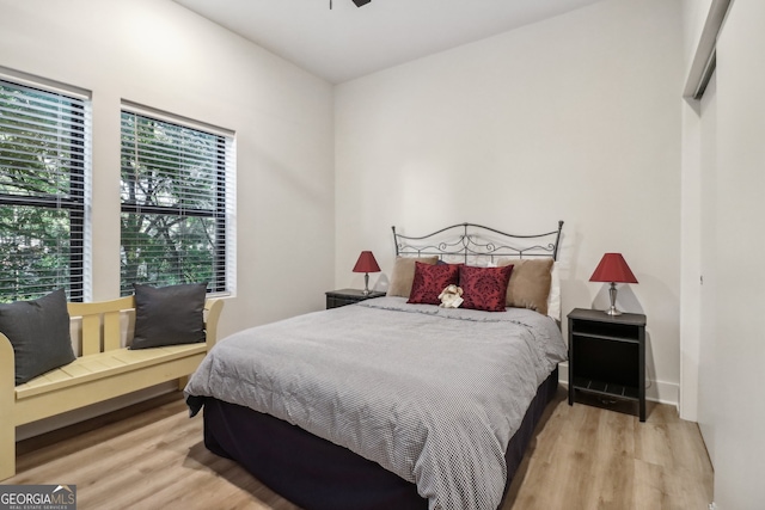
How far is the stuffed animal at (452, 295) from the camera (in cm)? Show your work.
Edges: (438, 297), (462, 297)
Real span ~ 19.5 cm
Span in the image = 462 - 438 = 24 px
Focal length ~ 370 px
Depth = focal length * real span / span in the image = 370 * 19.5 / 24 = 300.6 cm
